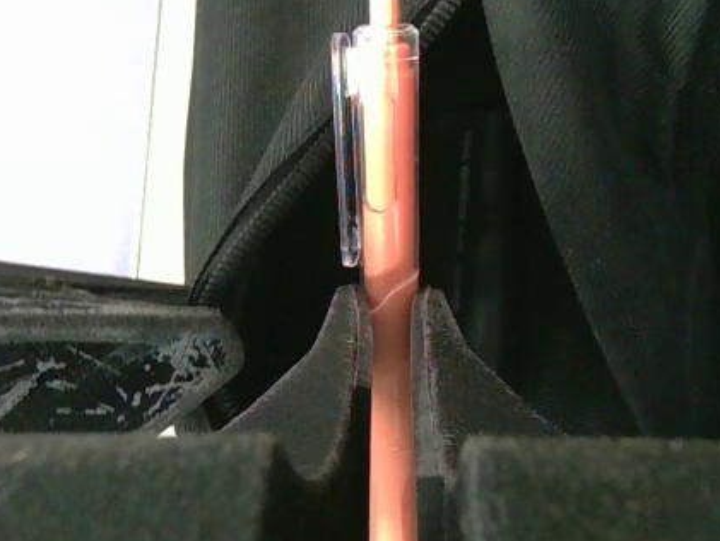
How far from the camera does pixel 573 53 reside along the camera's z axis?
0.412 feet

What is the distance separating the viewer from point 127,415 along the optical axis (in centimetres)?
12.8

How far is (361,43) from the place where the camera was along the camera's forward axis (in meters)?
0.12

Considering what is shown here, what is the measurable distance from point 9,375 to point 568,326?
0.407ft

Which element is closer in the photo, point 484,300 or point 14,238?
point 484,300

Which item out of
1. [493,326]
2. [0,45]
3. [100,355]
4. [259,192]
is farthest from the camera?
[0,45]

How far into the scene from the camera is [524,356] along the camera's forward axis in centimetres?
18.9

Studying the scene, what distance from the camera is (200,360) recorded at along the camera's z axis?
131 millimetres

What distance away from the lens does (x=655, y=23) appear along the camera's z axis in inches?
5.07

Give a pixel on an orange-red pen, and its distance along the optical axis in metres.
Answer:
(392, 182), 0.132 metres

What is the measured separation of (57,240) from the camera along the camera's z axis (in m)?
0.58

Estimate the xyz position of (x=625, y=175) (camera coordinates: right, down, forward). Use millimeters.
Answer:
(48, -17, 131)

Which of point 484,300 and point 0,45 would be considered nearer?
point 484,300

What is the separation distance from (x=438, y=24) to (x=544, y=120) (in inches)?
1.04

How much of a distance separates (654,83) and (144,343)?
0.330 feet

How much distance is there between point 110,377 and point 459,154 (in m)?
0.10

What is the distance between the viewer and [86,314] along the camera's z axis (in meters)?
0.12

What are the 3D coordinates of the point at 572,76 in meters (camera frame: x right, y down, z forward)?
(0.037, -0.034, 0.126)
